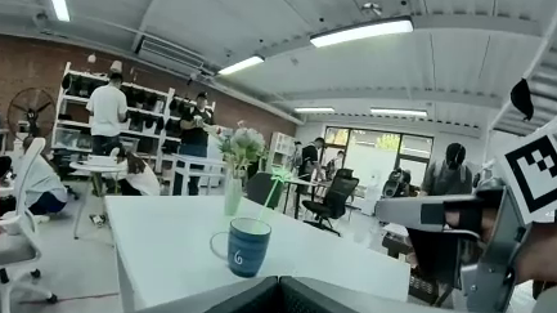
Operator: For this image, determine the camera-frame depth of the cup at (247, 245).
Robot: approximately 37.2 cm
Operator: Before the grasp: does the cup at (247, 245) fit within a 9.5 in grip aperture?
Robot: yep
